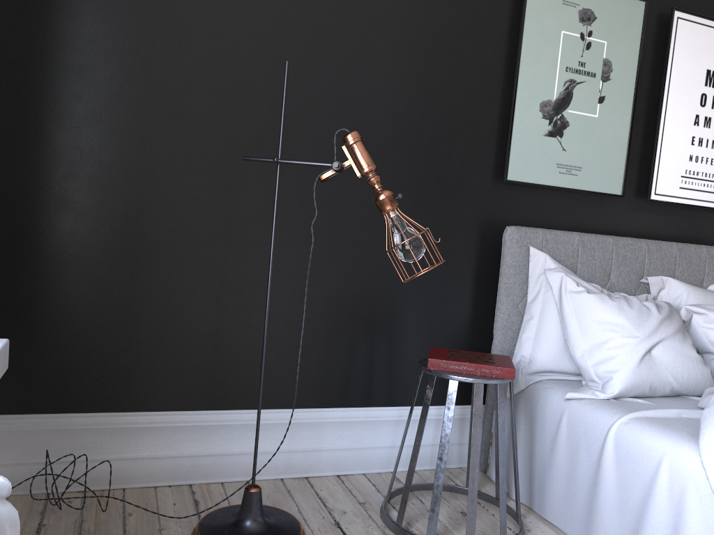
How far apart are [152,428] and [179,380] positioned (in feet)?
0.77

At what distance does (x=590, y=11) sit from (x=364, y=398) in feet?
7.68

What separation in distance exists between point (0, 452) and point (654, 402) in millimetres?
2729

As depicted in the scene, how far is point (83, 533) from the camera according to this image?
7.49ft

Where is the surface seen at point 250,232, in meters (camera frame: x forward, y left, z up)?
(2.80, 0.48, 0.22)

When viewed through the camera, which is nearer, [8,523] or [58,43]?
[8,523]

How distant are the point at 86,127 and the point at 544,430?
2.35 meters

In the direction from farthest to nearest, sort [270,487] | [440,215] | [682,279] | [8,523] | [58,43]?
[682,279] > [440,215] > [270,487] > [58,43] > [8,523]

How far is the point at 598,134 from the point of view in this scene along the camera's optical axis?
3.36 meters

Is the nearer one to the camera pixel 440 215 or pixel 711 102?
pixel 440 215

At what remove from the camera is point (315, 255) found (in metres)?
2.92

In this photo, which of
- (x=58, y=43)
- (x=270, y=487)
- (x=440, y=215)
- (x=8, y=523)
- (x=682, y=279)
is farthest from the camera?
(x=682, y=279)

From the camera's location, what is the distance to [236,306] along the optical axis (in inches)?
111

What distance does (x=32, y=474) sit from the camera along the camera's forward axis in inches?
100

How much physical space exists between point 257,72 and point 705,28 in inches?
103

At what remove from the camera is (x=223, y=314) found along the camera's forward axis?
2794 millimetres

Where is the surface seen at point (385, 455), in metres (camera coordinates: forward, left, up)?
(3.12, -0.15, -0.89)

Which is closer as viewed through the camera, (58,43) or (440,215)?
(58,43)

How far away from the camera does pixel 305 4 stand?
9.09 ft

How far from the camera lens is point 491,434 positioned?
10.4ft

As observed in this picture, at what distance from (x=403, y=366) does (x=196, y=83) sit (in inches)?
65.3

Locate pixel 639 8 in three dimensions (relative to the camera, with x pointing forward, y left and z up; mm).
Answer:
(3359, -1536, 1479)

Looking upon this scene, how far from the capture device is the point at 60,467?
2.59m
